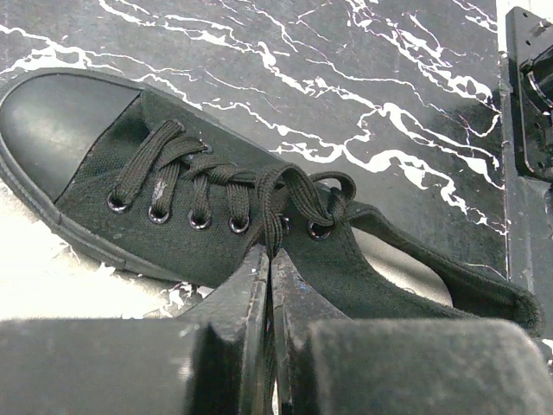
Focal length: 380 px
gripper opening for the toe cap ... 4 cm.
